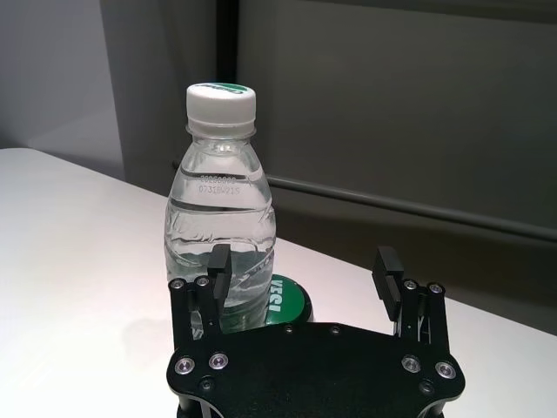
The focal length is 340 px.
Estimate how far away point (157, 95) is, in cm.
64.6
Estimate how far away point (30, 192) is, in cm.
50.5
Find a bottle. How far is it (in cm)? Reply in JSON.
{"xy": [219, 217], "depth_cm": 16.6}
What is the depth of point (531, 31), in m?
0.627
